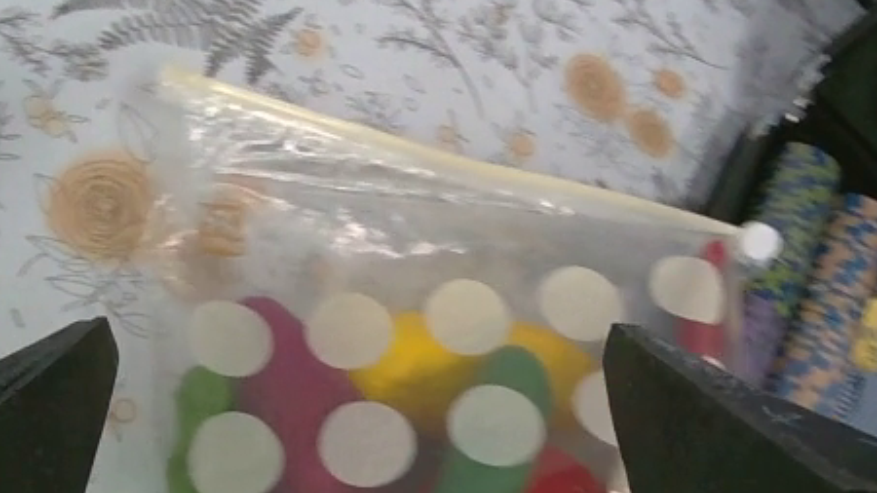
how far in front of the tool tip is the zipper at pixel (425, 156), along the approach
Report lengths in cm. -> 16.1 cm in the pointing direction.
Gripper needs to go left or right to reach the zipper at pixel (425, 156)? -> Right, I think.
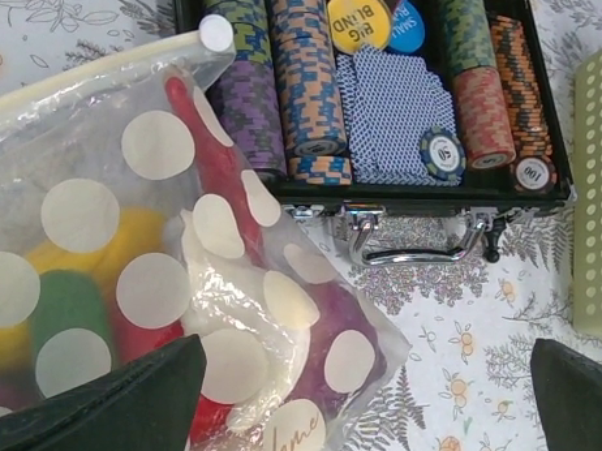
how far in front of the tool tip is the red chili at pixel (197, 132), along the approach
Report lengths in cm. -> 12.4 cm in the pointing direction.
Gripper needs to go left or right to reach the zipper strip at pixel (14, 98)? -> Left, I think.
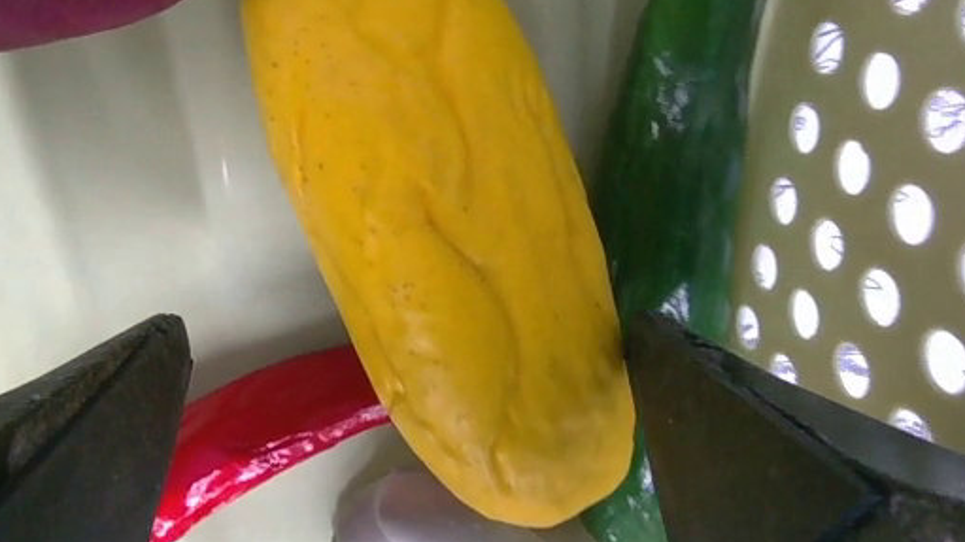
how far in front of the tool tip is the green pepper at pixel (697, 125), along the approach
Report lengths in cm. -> 2.8 cm in the pointing direction.
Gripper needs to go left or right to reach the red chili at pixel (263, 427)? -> Left, I think.
